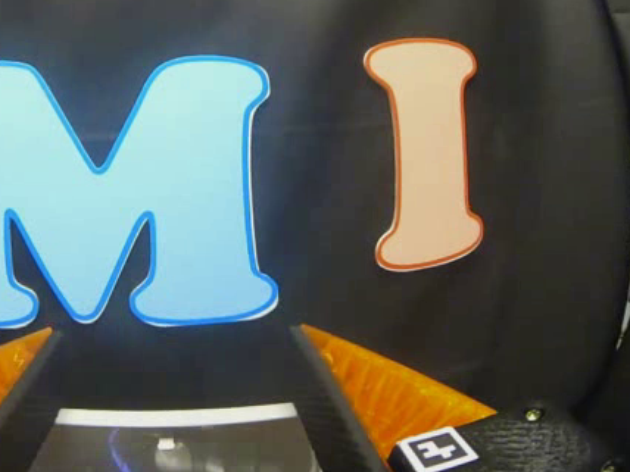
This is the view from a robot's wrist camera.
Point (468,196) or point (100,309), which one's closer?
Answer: Point (100,309)
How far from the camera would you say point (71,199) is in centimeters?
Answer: Roughly 37.0 cm
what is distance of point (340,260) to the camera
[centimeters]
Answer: Roughly 48.5 cm
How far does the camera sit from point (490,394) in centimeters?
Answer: Roughly 62.2 cm
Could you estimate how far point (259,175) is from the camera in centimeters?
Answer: Roughly 43.3 cm
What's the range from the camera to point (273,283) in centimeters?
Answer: Roughly 45.7 cm
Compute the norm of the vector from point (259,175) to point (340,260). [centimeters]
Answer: Roughly 13.3 cm
